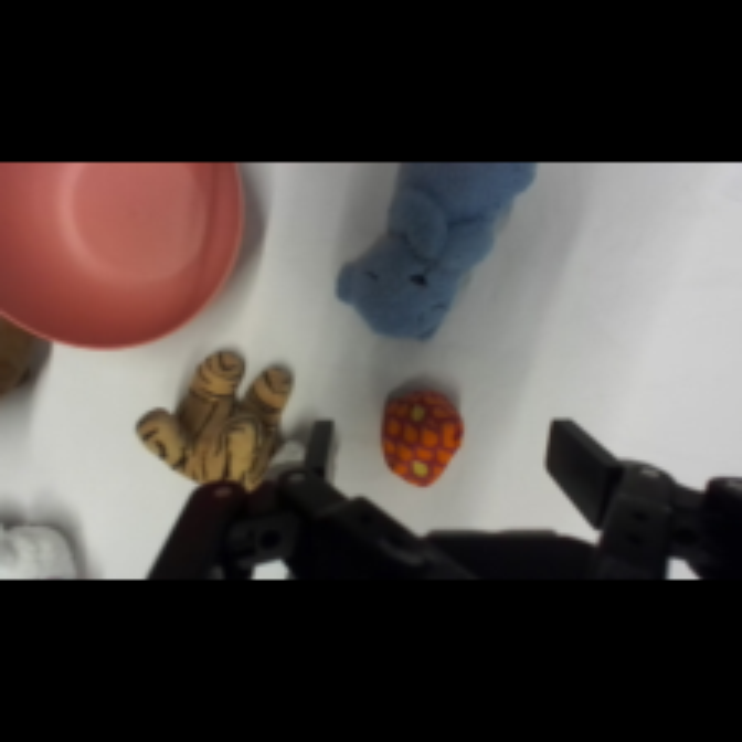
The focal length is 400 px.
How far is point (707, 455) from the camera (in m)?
0.35
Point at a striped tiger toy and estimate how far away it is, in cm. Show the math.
Position in the image: (213, 435)
Endpoints: (194, 477), (233, 354)
Apparent size = √((233 − 194)² + (477 − 354)²) = 129 px
True size ≈ 9.1 cm
Distance = focal length × true size ÷ apparent size = 400 × 9.1 ÷ 129 = 28.2 cm
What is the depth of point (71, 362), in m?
0.31
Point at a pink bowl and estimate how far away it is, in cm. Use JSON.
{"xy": [94, 253], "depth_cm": 28.9}
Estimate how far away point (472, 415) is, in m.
0.33
